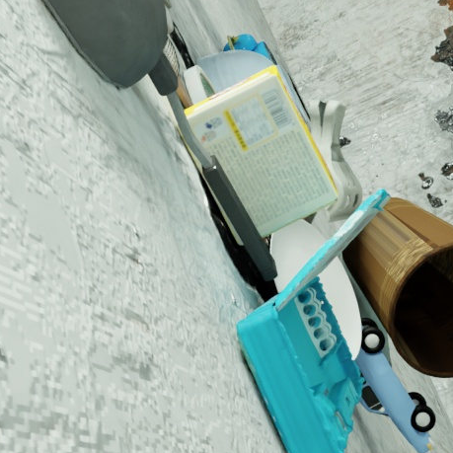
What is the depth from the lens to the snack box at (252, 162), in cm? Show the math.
Edge pixels: (229, 87), (297, 220)
Real size across the view ≈ 11.2 cm
Size in pixels = √((297 - 229)² + (220 - 87)²) = 149 px
Focal length ≈ 910 px
Depth = focal length · real size / size in pixels = 910 · 11.2 / 149 = 68.4 cm
